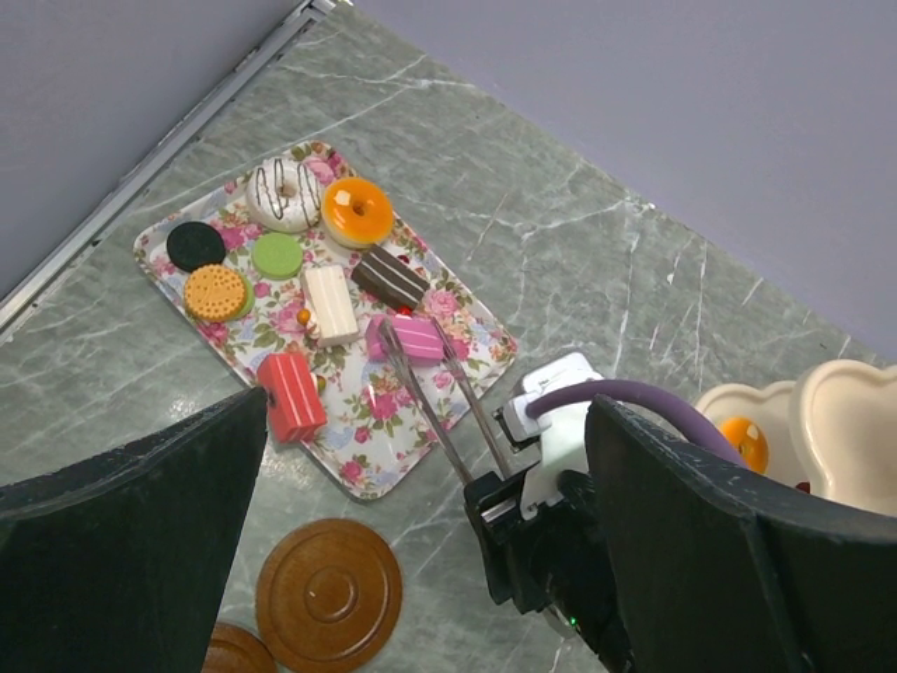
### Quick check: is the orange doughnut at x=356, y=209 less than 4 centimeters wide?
No.

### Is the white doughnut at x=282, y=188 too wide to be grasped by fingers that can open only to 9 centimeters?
No.

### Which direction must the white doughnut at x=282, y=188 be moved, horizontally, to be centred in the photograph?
Right.

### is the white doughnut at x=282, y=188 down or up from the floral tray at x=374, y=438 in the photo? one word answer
Up.

